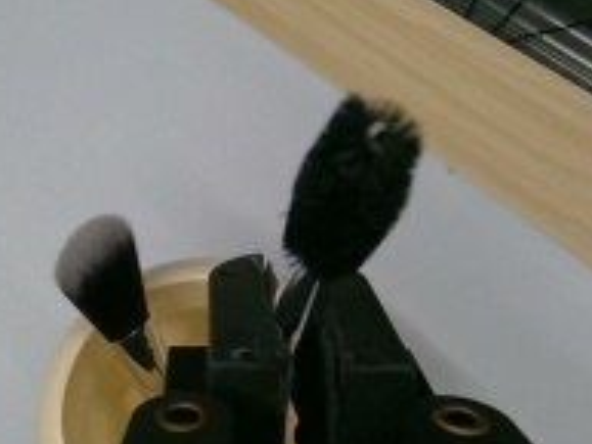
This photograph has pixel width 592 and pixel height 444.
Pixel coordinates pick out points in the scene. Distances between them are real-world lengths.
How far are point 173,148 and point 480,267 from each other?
0.530ft

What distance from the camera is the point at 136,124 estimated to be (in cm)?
35.5

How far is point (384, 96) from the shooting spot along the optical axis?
388mm

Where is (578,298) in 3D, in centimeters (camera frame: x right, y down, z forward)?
(12.1, 3.4, 30.4)

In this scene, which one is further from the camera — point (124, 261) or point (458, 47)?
point (458, 47)

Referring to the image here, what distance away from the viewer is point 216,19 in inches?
15.25

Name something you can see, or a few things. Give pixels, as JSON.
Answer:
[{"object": "black fluffy brush", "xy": [354, 191]}]

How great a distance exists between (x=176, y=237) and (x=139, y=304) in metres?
0.130

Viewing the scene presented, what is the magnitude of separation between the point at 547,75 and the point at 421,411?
35.3 cm

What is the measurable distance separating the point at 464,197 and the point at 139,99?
177 millimetres

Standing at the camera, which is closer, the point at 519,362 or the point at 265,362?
the point at 265,362

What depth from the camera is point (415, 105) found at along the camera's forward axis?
38.4cm

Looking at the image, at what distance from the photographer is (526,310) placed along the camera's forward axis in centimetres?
30.1

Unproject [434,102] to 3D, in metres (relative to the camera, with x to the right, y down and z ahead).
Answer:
(0.074, -0.065, 0.384)

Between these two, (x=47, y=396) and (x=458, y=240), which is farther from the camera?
(x=458, y=240)

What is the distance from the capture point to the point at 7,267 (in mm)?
315

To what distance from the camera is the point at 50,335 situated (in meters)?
0.298

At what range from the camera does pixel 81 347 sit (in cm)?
19.4
